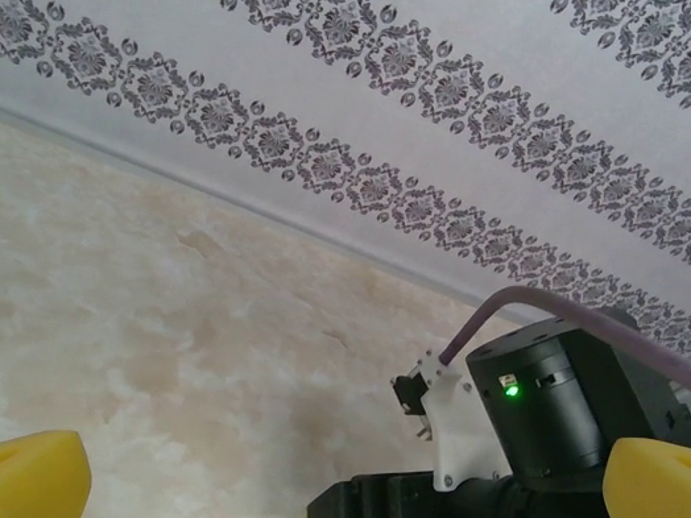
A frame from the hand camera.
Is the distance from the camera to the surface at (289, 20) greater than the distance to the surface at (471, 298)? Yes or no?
No.

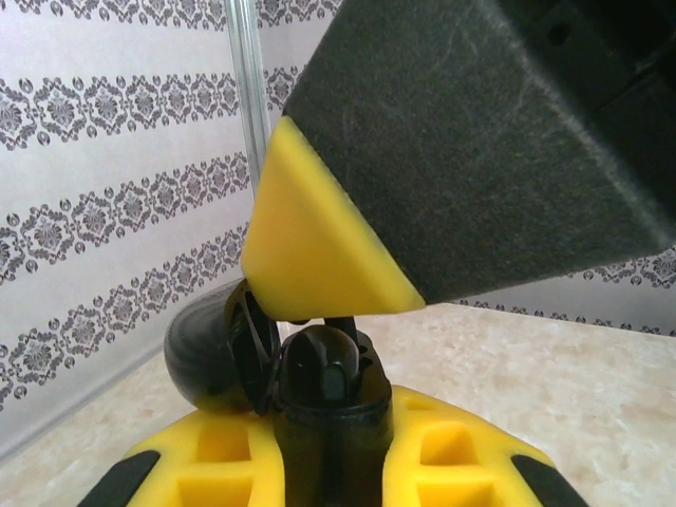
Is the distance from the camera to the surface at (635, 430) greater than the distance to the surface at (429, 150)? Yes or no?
Yes.

